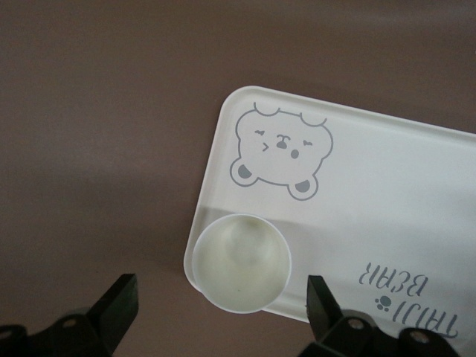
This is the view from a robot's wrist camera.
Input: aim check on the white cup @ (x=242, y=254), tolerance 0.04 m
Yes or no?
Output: Yes.
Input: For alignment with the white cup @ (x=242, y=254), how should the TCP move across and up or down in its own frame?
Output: Right 1.2 cm; down 2.6 cm.
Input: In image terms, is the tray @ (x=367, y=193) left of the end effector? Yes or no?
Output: No.
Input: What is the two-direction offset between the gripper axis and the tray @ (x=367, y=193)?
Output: Right 14.1 cm; up 3.9 cm.
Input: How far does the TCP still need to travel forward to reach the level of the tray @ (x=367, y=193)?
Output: 13.5 cm.
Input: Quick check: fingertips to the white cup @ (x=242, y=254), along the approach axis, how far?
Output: 13.6 cm.
